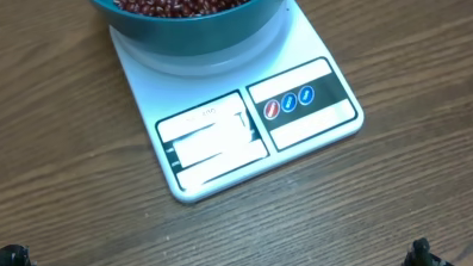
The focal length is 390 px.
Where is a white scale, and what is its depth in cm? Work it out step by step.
Location: (246, 106)
Edges: (143, 119), (323, 43)
Size in the image = √((323 − 143)² + (119 − 43)²) = 195 px
Physical size ≈ 15.1 cm
Distance = focal length × physical size ÷ size in the image = 390 × 15.1 ÷ 195 = 30.2 cm
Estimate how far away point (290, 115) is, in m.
0.286
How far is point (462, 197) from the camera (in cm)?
27.3
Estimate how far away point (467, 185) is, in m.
0.277
